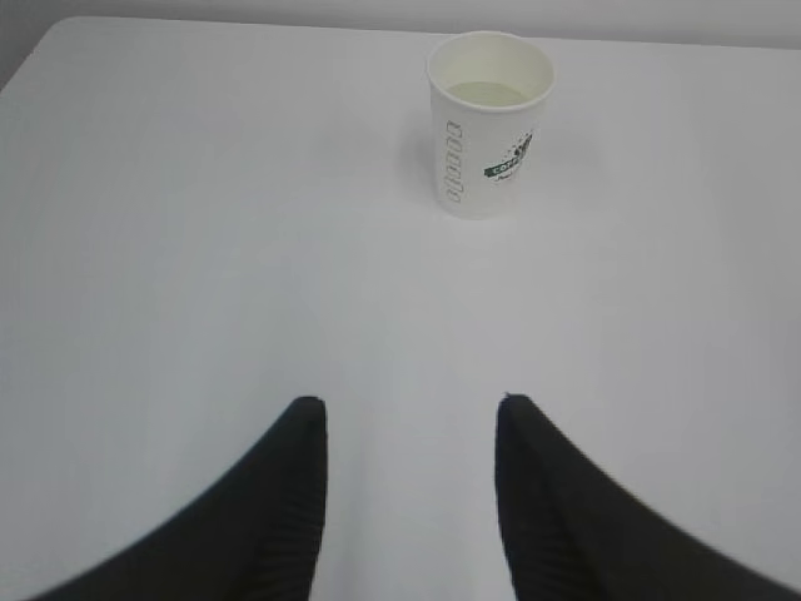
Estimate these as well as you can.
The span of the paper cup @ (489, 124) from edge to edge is 7.1 cm.
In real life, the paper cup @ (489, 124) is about 12.8 cm long.
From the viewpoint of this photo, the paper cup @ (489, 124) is 39.5 cm away.
